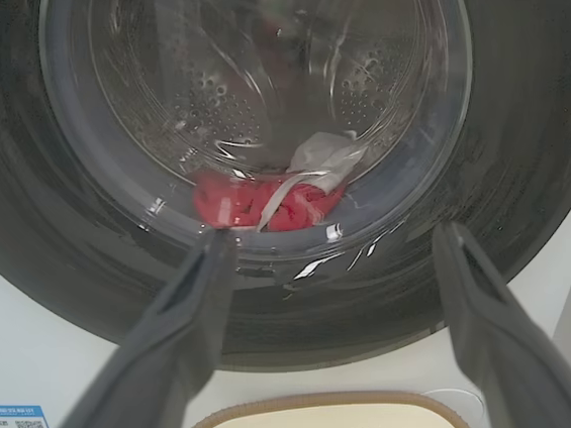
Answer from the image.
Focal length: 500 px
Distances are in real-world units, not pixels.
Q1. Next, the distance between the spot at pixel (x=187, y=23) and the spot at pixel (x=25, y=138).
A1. 13.9 cm

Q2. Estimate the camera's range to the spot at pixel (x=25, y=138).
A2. 35.5 cm

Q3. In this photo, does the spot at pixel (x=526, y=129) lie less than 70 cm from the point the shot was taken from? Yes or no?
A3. yes

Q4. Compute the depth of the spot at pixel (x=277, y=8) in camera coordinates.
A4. 36.4 cm

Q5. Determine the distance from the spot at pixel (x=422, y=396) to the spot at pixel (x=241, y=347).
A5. 20.7 cm

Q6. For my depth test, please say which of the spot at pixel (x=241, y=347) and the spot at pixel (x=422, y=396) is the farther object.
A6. the spot at pixel (x=422, y=396)

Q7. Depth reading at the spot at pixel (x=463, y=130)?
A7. 34.2 cm

